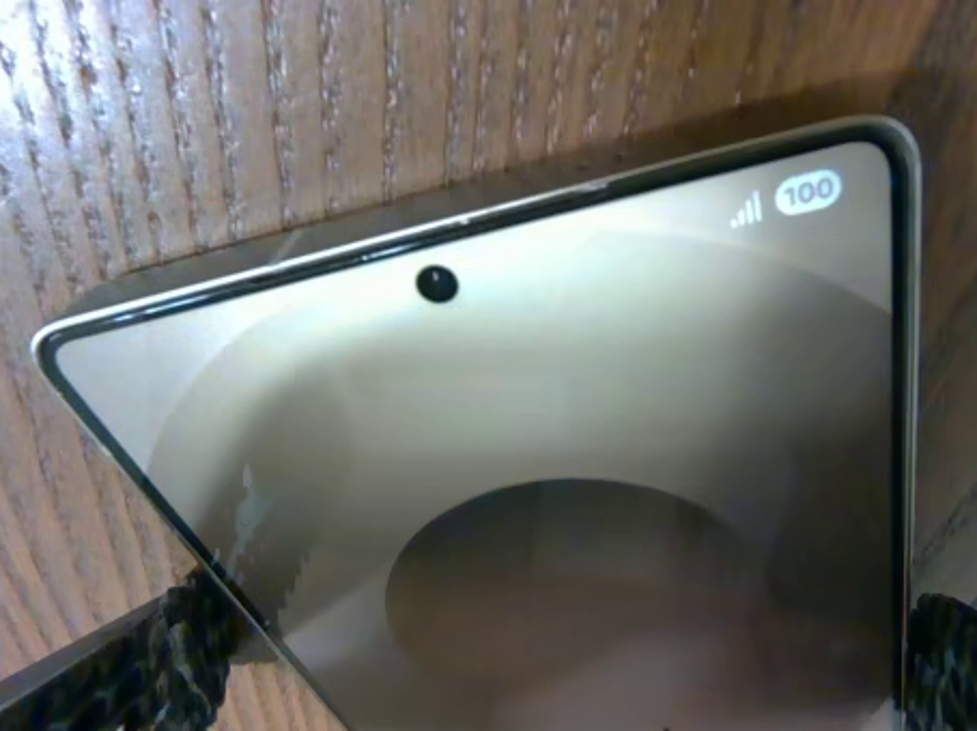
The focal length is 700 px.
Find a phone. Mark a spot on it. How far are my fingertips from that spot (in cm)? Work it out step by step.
Where the fingertips would meet: at (568, 634), depth ≈ 9.5 cm
Phone: at (506, 420), depth ≈ 7.2 cm
Ahead = object depth − fingertip depth = 7.2 − 9.5 = -2.3 cm
Right of the fingertips ≈ -0.6 cm
Down from the fingertips ≈ -3.0 cm
Straight-line distance = √(ahead² + right² + down²) = √((-2.3)² + (-0.6)² + (-3.0)²) = 3.8 cm
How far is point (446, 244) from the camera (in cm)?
6.2
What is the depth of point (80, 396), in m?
0.072
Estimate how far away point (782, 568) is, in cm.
8.4
